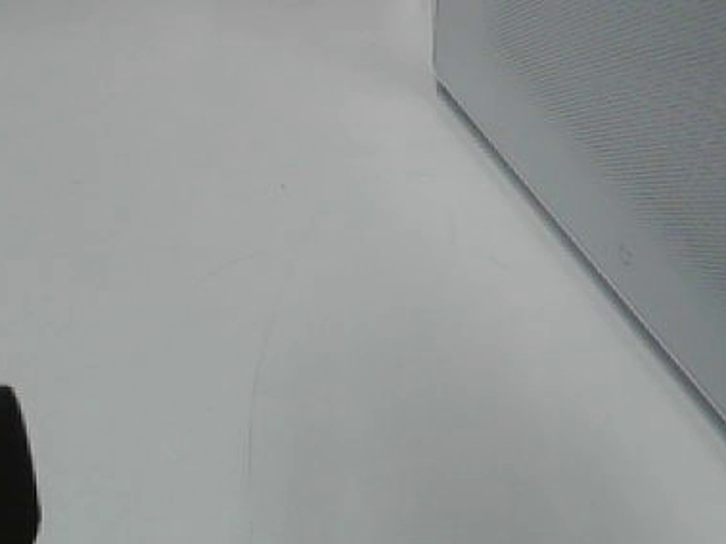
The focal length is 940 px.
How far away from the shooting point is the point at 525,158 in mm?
479

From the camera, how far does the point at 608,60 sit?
1.245 feet

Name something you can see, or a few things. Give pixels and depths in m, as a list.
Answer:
- white perforated panel [715,140]: 0.338 m

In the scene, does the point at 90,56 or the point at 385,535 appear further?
the point at 90,56

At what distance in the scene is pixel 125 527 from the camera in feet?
1.246

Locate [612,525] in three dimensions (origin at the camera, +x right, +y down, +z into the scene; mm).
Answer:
(99, 100, 376)

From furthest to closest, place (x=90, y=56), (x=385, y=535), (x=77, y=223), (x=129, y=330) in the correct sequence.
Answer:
(x=90, y=56), (x=77, y=223), (x=129, y=330), (x=385, y=535)

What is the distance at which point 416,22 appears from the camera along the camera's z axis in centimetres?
58.6

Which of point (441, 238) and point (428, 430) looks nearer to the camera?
point (428, 430)

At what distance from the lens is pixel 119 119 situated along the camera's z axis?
0.532 m

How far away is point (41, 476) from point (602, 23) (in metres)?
0.291

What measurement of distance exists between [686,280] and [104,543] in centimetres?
25.4

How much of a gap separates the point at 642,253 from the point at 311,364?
0.155 meters

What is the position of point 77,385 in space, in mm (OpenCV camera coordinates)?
(-124, 49, 422)

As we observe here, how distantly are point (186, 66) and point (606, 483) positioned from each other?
339mm

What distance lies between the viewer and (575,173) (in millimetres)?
438

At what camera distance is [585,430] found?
0.403 m

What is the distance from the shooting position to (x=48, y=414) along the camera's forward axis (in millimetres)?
413
